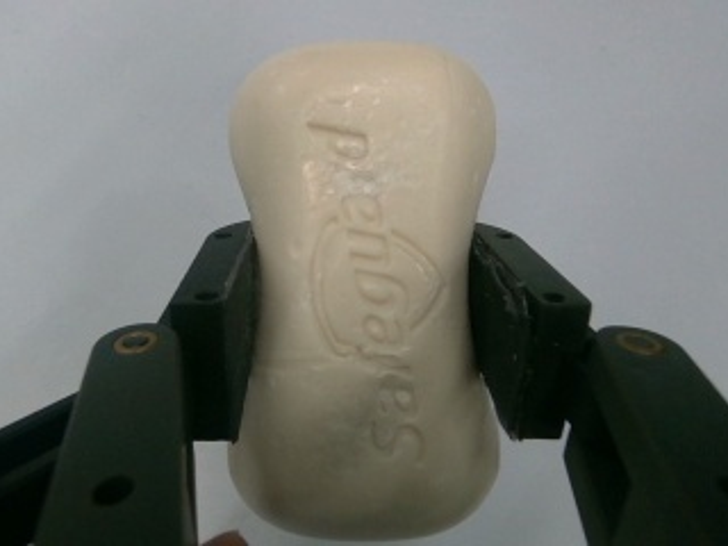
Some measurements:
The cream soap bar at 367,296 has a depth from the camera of 0.08 metres.
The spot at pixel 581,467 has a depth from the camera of 0.07 metres.
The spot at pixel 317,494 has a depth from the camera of 0.08 metres.
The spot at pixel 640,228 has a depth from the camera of 0.19 metres.
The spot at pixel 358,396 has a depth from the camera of 0.08 metres.
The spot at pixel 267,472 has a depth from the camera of 0.08 metres.
